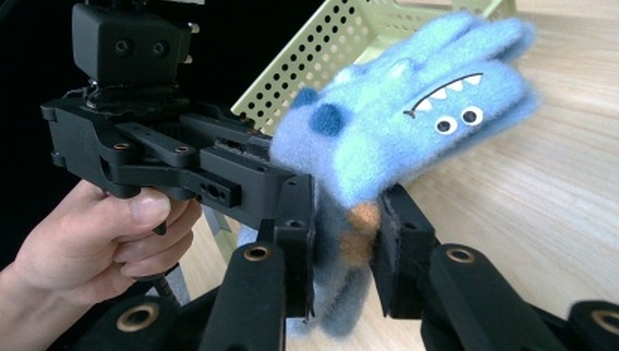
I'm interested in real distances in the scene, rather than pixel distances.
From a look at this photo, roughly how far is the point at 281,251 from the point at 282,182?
0.050 m

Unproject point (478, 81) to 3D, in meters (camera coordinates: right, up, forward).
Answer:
(0.043, 0.024, 0.083)

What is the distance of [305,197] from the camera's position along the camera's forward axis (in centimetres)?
8.3

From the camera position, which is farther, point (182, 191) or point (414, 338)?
point (414, 338)

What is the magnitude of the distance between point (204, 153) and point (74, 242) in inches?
3.58

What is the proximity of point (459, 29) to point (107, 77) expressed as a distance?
160mm

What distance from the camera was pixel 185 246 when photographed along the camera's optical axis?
203 millimetres

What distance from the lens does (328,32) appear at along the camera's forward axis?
390mm

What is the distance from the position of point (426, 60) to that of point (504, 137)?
0.202 metres

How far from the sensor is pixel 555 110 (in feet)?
0.806

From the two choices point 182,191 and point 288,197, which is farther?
point 182,191

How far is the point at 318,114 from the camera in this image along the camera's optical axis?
0.332ft

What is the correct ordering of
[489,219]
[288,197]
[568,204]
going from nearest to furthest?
[288,197]
[568,204]
[489,219]

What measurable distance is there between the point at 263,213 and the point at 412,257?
60mm

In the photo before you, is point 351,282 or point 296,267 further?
point 351,282

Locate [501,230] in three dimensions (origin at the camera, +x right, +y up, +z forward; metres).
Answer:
(0.134, -0.038, 0.227)

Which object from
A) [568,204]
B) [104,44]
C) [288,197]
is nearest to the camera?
[288,197]

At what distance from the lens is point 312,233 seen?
0.251 feet

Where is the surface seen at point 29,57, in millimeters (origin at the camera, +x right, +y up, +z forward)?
(-549, 231, 630)

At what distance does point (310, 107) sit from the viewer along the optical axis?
10.7cm

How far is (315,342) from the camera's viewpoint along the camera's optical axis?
10.53 inches

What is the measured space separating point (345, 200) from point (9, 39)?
2.693 feet

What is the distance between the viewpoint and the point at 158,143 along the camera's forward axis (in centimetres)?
13.1
